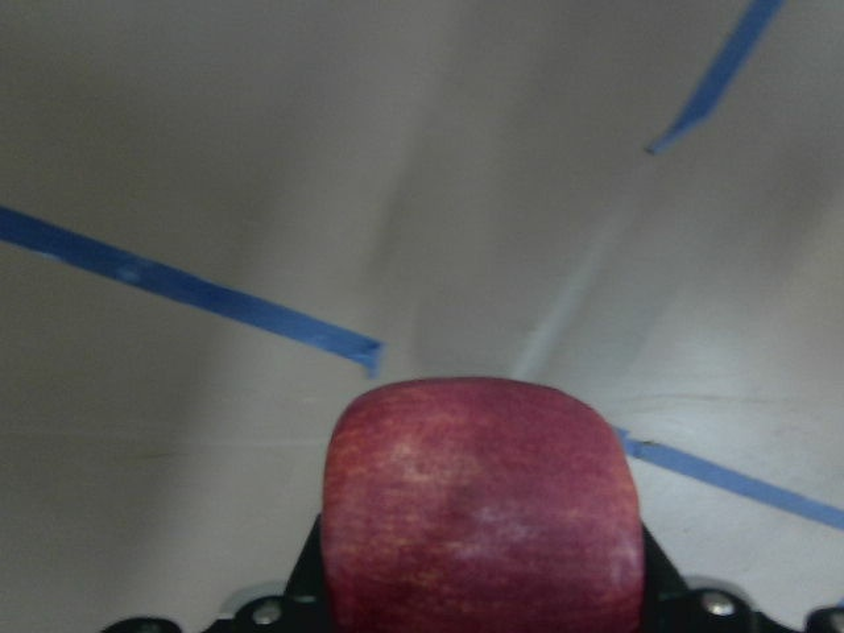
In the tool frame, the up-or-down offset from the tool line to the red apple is 0.02 meters up.
